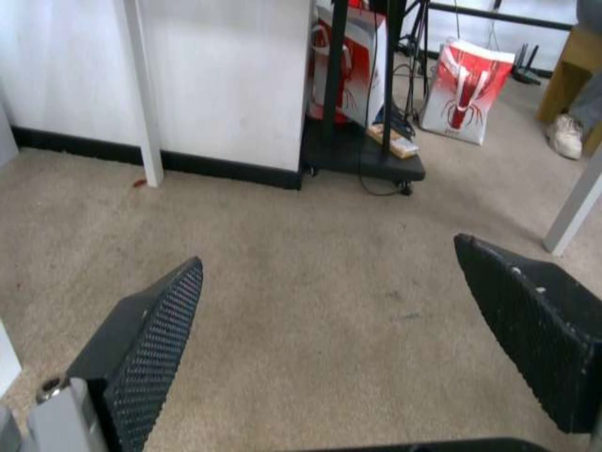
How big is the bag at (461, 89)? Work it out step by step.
True size ≈ 26.6 cm
Edges: (433, 81), (494, 99)
Apparent size = √((494 - 433)² + (99 - 81)²) = 64 px
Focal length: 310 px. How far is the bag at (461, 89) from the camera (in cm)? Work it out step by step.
Distance from the camera = focal length × true size / apparent size = 310 × 26.6 / 64 = 128.8 cm
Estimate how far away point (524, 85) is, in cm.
242.2
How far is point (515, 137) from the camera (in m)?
1.576
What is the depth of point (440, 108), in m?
1.412
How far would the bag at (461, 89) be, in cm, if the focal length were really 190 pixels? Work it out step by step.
Distance from the camera = focal length × true size / apparent size = 190 × 26.6 / 64 = 79.0 cm
